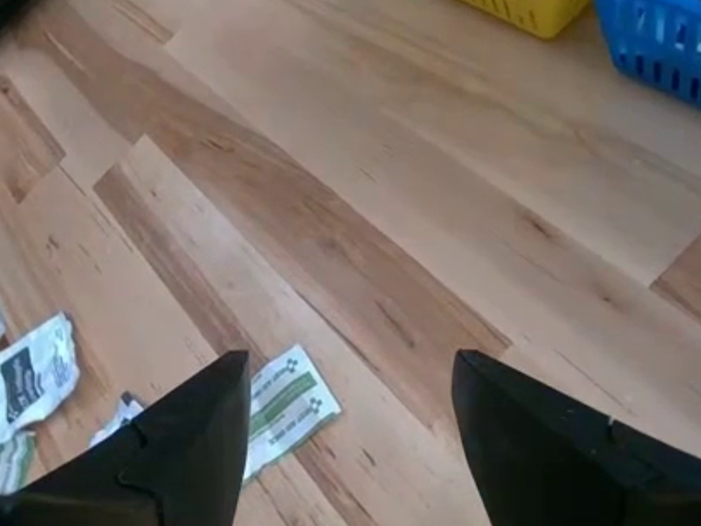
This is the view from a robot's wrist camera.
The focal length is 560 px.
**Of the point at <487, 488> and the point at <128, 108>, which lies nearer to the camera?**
point at <487, 488>

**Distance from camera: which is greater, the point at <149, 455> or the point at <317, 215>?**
point at <317, 215>

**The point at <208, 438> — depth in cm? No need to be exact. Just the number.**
7

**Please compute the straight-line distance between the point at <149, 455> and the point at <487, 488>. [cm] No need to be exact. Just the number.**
6

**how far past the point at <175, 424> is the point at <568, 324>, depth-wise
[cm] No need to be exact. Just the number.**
13

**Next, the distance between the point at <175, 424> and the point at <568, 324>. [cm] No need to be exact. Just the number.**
16

